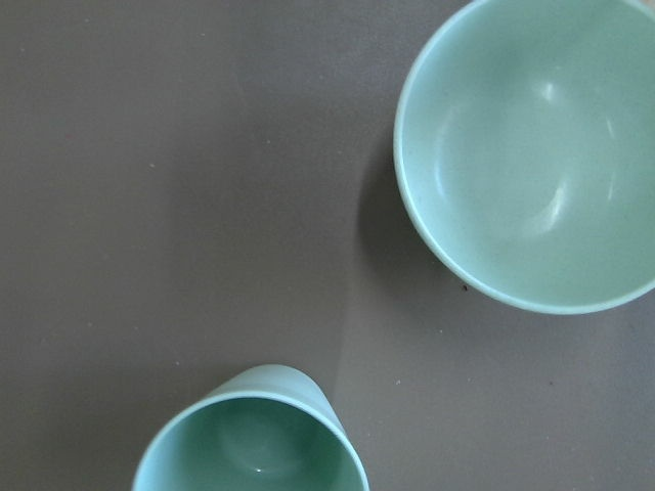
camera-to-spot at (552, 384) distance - 242 millimetres.
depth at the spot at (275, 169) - 239 millimetres.
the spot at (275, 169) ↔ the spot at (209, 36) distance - 76 millimetres.
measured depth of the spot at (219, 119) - 239 millimetres.
